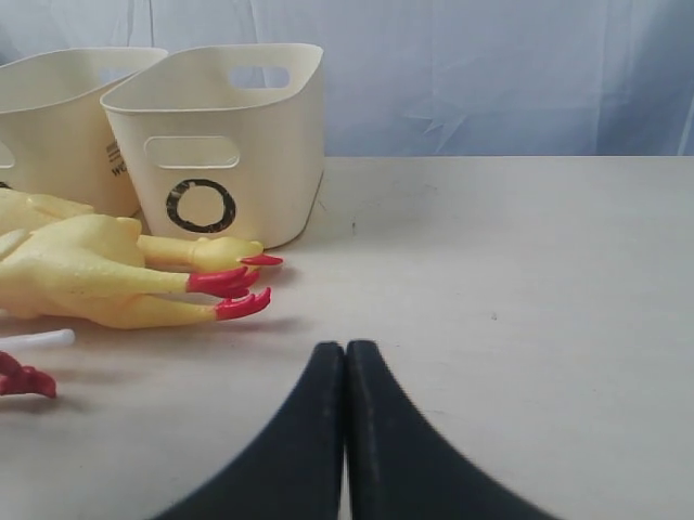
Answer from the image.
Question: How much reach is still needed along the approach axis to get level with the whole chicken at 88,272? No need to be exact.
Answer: About 25 centimeters along the axis.

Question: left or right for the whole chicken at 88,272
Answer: Left.

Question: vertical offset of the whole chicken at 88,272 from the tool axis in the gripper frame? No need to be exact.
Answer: Move 8 centimeters down.

